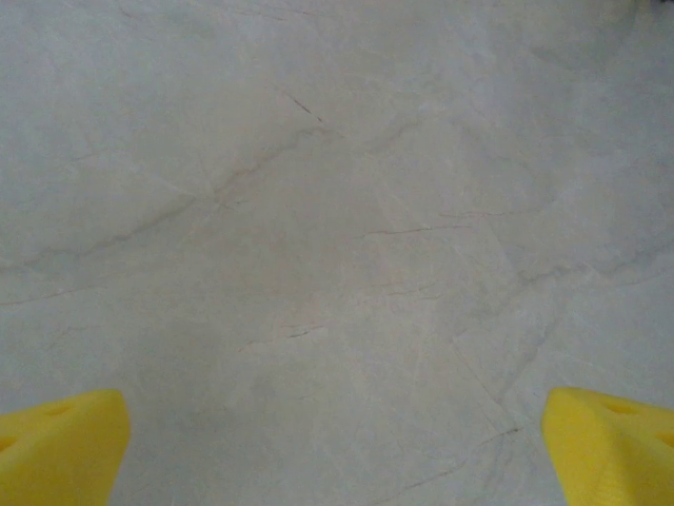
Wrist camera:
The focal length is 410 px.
| estimated depth of the point at (x=305, y=38) | 22.2 centimetres |
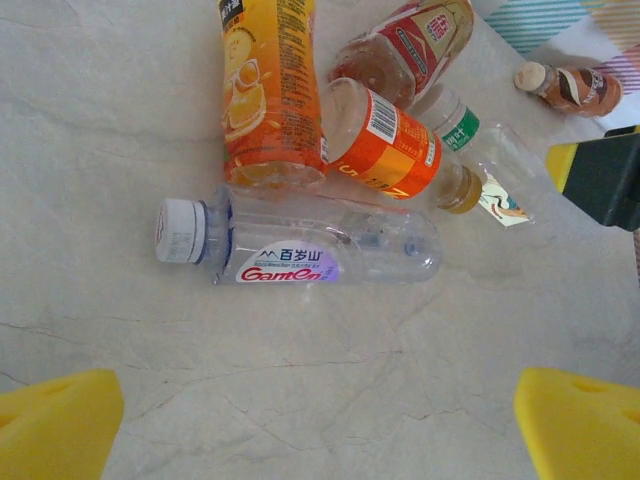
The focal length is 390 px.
| estimated depth of the point at (x=204, y=410) | 21.4 centimetres |
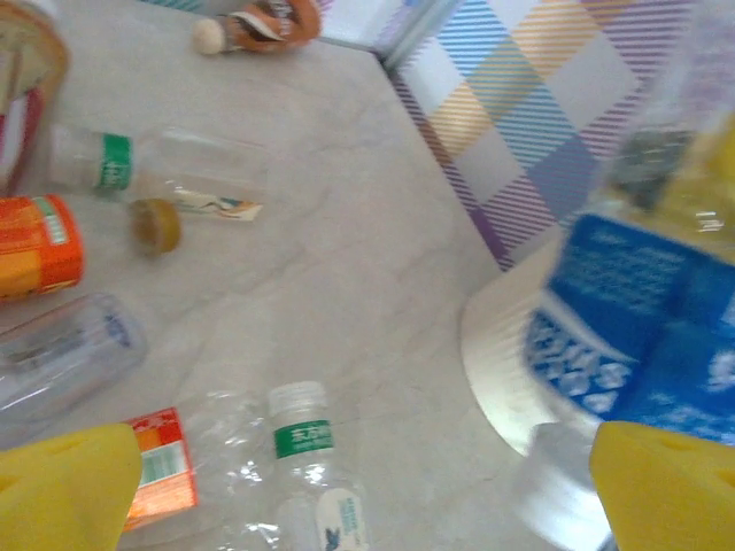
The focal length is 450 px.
| estimated depth of the point at (x=501, y=505) | 43.1 centimetres |
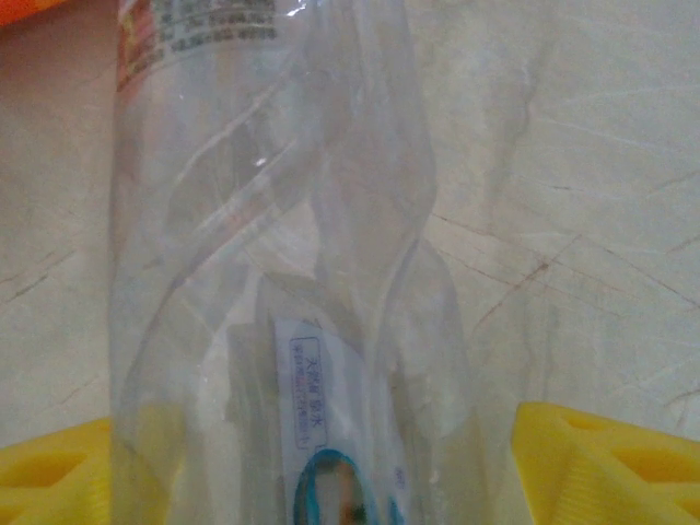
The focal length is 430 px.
| estimated depth of the point at (x=42, y=257) | 10.1 centimetres |
